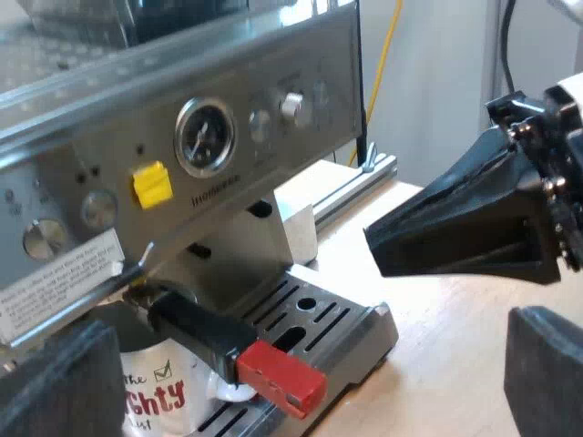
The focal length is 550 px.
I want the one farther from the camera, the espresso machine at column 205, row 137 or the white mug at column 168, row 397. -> The white mug.
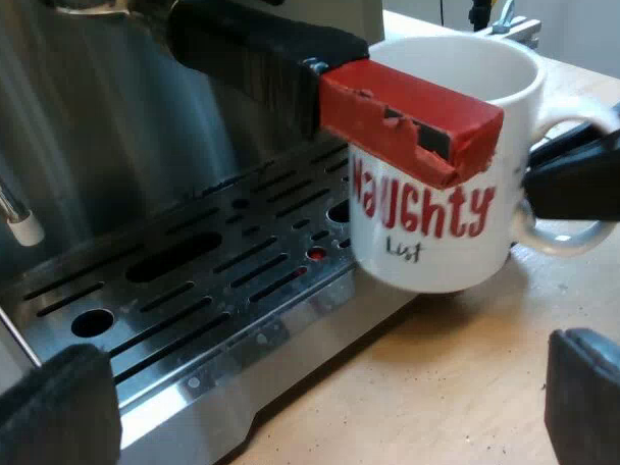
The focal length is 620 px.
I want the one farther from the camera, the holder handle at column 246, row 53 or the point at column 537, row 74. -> The point at column 537, row 74.
